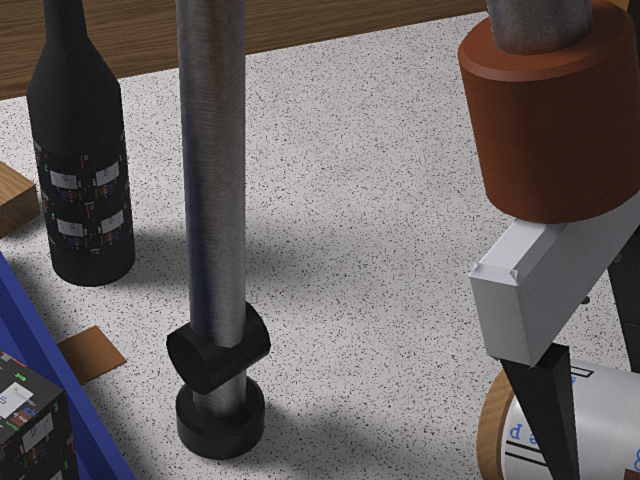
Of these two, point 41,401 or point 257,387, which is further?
point 257,387

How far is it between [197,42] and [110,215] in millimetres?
366

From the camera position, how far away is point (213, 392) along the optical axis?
36.36 inches

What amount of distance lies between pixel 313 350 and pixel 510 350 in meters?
0.537

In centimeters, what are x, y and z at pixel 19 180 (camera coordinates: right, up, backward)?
(-28.0, 5.5, -114.1)

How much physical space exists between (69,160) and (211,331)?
216mm

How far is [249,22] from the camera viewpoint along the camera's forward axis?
296.5 centimetres

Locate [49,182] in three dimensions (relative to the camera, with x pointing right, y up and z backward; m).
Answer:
(-0.225, 0.048, -1.022)

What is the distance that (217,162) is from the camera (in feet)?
2.533

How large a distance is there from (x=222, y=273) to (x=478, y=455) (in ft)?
0.876

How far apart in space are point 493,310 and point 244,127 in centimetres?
30.3

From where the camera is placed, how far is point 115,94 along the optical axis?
38.93 inches

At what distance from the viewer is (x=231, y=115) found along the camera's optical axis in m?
0.752

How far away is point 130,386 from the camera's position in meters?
1.012

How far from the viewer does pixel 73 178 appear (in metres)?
1.009

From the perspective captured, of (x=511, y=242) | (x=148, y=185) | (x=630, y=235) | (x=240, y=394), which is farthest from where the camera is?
(x=148, y=185)

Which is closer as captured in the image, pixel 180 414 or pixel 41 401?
pixel 41 401

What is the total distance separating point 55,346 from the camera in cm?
94.1

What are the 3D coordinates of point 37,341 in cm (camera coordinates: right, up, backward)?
(-21.8, -7.8, -94.5)

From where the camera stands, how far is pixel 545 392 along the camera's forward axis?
1.787ft

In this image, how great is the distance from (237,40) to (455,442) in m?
0.414

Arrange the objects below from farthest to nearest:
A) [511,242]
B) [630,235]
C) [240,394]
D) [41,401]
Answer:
[240,394]
[41,401]
[630,235]
[511,242]

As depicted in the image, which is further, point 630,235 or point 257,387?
point 257,387
